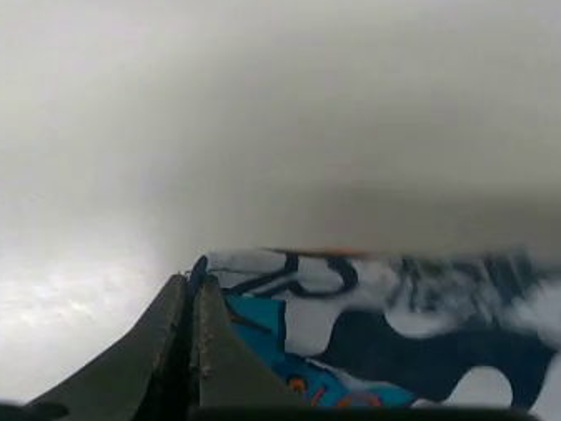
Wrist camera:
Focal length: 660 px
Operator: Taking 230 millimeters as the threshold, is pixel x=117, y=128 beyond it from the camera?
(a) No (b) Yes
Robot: b
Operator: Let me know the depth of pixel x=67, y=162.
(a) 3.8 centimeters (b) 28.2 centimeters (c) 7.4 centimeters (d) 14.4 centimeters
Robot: b
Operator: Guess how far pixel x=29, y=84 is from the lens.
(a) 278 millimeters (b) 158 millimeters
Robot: a
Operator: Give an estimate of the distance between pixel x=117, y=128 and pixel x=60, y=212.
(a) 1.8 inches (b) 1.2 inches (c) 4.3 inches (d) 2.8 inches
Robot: a
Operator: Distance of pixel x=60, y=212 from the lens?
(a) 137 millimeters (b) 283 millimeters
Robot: b
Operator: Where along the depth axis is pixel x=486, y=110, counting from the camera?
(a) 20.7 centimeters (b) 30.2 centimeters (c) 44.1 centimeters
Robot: b
